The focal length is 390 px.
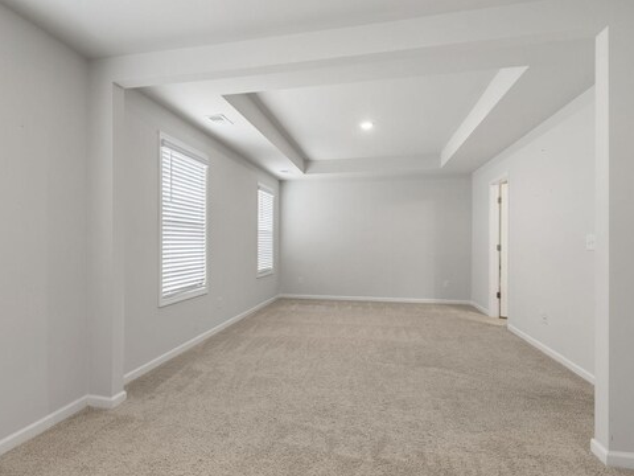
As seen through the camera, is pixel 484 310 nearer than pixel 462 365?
No

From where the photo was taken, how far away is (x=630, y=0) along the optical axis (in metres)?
2.27

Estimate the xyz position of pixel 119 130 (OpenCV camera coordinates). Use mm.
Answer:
(-1532, -833, 2873)

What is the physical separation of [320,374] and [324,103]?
2.87 meters

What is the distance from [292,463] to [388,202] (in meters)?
6.44

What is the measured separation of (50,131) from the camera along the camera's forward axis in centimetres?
246

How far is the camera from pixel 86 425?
2485 mm

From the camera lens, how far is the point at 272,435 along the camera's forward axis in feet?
8.04

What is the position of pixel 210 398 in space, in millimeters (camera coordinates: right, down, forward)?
(-844, 1265, 2978)

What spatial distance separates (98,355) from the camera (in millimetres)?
2777

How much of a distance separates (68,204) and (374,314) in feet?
16.9

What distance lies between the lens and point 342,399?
3053mm

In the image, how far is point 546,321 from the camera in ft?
14.8

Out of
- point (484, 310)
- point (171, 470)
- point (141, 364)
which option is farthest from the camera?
point (484, 310)

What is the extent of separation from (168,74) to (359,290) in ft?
20.4

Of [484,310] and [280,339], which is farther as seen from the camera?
[484,310]

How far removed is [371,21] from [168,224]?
2.69 m

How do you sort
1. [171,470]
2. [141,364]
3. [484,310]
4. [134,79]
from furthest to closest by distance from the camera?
[484,310] → [141,364] → [134,79] → [171,470]

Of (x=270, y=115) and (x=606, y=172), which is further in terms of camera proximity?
(x=270, y=115)

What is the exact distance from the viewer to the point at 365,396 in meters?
3.15

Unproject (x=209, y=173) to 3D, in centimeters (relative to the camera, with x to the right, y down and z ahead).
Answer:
(-139, -82, 484)

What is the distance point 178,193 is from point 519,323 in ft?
15.0

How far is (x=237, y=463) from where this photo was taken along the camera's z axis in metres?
2.12
